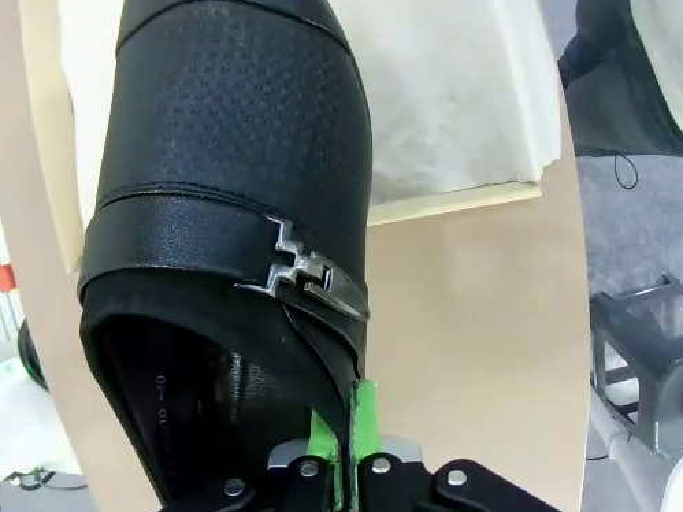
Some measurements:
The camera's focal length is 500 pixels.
Prompt: What's the distance from my viewpoint to the tissue near [459, 55]?
Response: 14.7 in

Prompt: I want to know how far the spot at pixel [574, 304] is from the camera.
Response: 15.9 in

Prompt: Which of the two, the spot at pixel [140, 436] or the spot at pixel [398, 56], is further from the camera?
Response: the spot at pixel [398, 56]

Prompt: In terms of distance to the camera, which is greater: the spot at pixel [63, 403] or the spot at pixel [498, 19]?
Response: the spot at pixel [63, 403]

Prompt: Estimate the camera's range to the spot at pixel [500, 307].
Response: 16.3 in

Prompt: What distance is there between the tissue near [459, 55] and the spot at pixel [140, 436]?
Response: 14.3 in

Prompt: Checking: how far is the spot at pixel [483, 263] from my camera right now?
Response: 16.1 in

